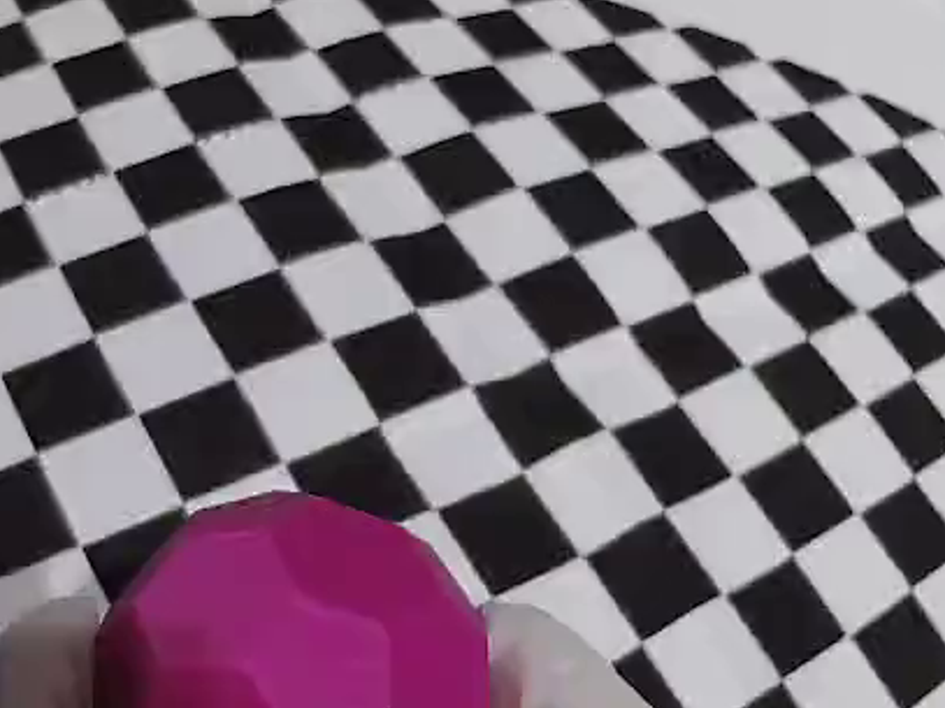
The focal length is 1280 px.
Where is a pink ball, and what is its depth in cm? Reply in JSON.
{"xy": [296, 655], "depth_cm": 10.8}
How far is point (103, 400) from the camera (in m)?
0.234
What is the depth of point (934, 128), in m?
0.328
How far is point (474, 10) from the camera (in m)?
0.319
